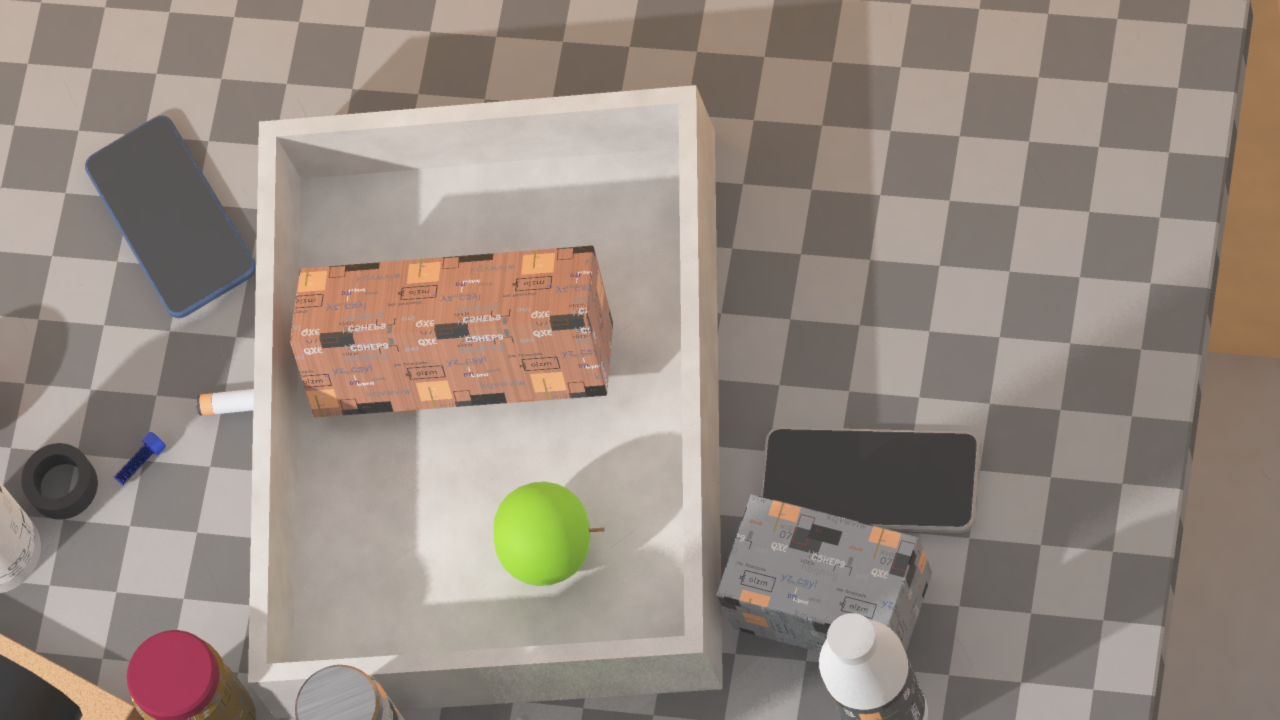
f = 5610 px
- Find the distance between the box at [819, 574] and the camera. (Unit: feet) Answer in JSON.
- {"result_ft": 12}
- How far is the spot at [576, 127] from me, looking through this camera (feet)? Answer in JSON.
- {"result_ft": 12}
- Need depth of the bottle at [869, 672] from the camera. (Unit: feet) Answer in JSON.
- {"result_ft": 12}
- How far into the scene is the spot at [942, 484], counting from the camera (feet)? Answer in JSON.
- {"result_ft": 12}
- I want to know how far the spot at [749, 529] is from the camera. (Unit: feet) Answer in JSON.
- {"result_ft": 12}
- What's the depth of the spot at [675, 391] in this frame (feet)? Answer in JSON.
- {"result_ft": 12}
